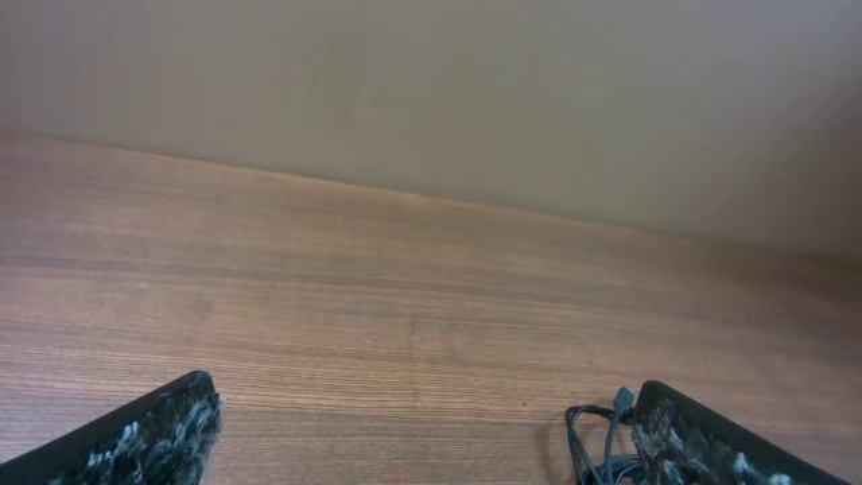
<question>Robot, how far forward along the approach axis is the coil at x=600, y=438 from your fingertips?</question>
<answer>15.5 cm in the pointing direction.</answer>
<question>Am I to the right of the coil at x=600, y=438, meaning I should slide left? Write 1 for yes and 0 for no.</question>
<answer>0</answer>
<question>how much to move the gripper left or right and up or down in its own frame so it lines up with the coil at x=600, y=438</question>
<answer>Go 12.5 cm right and 19.9 cm down.</answer>
